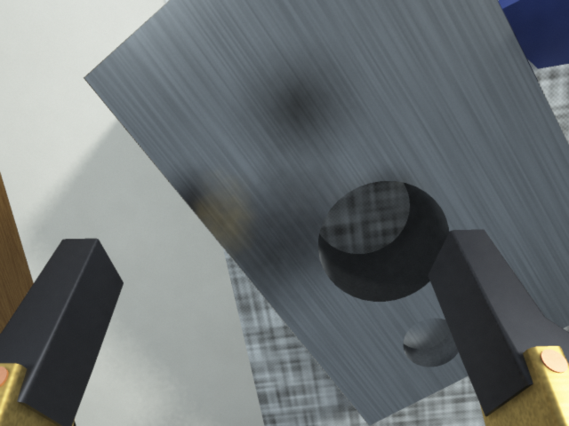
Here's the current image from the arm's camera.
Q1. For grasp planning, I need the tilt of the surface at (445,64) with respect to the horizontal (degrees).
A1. about 0°

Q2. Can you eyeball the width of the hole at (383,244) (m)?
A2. about 0.05 meters

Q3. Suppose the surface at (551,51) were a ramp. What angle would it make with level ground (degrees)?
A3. about 90°

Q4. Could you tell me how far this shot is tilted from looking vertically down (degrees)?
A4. about 17°

